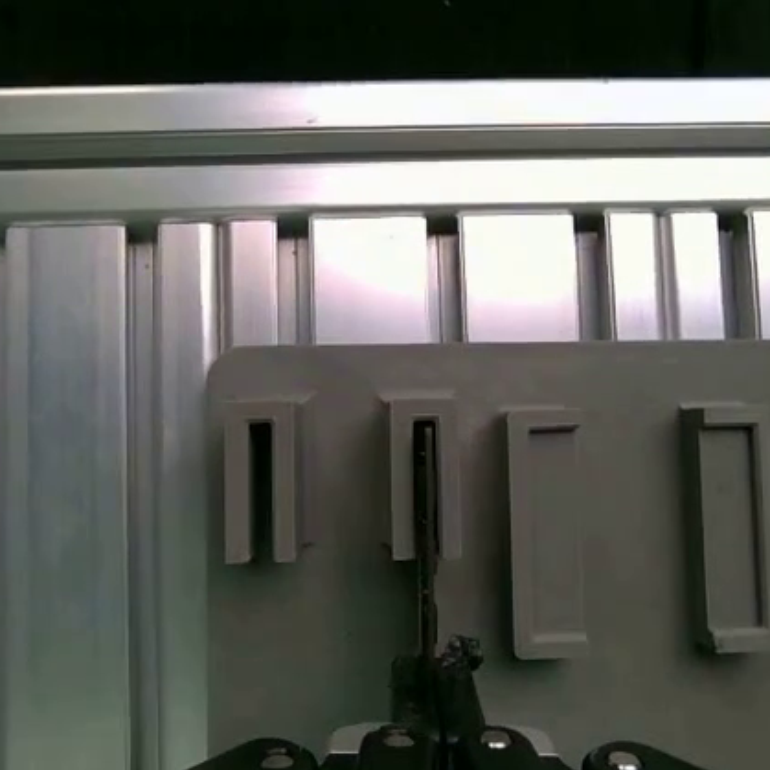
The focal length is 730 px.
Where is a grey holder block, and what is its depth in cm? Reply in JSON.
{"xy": [730, 445], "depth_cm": 17.6}
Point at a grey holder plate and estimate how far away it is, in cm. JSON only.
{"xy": [680, 576], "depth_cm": 18.2}
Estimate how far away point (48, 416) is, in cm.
18.5
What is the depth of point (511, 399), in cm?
18.3
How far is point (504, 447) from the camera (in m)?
0.175
